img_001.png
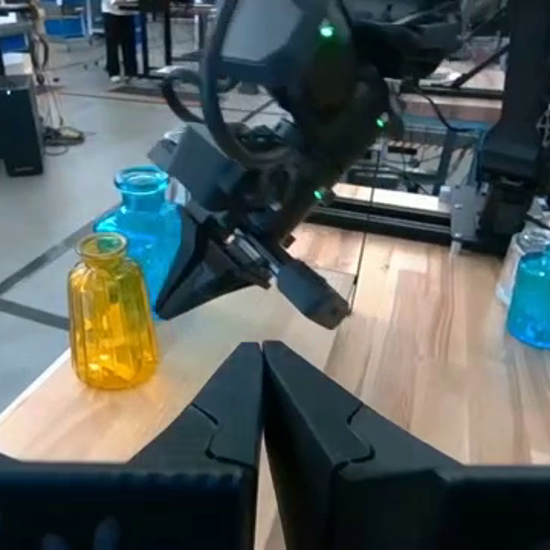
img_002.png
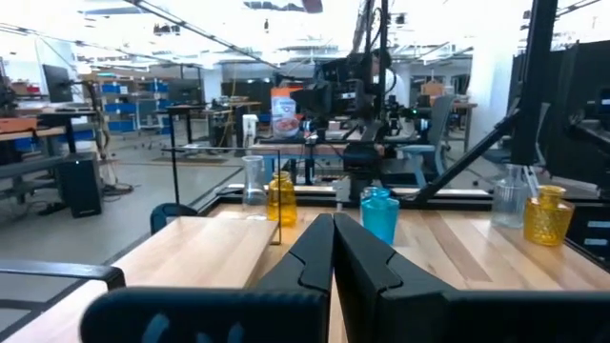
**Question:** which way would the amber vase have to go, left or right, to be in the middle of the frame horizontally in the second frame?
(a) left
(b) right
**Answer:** (a)

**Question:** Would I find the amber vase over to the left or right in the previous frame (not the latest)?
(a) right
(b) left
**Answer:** (b)

